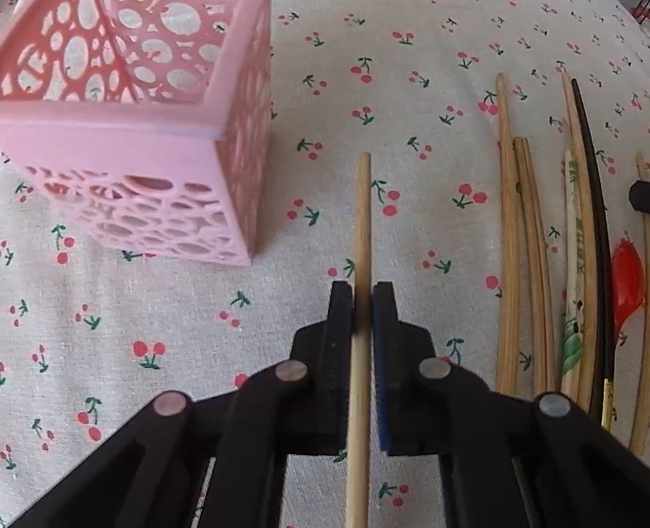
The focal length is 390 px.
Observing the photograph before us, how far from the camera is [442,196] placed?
6.79 inches

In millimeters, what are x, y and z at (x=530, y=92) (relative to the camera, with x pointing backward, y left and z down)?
(-199, -127, -103)

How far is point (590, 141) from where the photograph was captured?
188mm

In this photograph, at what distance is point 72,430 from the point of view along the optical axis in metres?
0.13

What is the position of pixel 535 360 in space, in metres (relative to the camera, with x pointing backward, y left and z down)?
(-0.151, -0.090, 0.046)

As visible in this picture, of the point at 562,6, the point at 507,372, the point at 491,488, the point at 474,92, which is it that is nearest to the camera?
the point at 491,488

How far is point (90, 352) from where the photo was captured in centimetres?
13.9

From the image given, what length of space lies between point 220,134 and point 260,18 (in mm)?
38

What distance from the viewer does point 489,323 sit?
0.514 ft

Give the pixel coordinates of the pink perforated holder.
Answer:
(137, 94)

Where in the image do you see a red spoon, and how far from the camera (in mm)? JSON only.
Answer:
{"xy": [628, 285], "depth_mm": 159}

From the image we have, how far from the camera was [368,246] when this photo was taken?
13.2cm

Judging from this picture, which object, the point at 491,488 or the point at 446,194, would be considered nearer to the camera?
the point at 491,488

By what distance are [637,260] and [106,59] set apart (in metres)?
0.28

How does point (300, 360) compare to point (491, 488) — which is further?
point (300, 360)

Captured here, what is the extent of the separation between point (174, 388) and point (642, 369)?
224mm

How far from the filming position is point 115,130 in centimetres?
6.4

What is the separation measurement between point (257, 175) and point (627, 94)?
0.923ft

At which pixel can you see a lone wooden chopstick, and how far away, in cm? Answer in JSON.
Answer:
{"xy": [362, 210], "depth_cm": 13.9}

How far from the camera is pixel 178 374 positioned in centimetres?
14.1
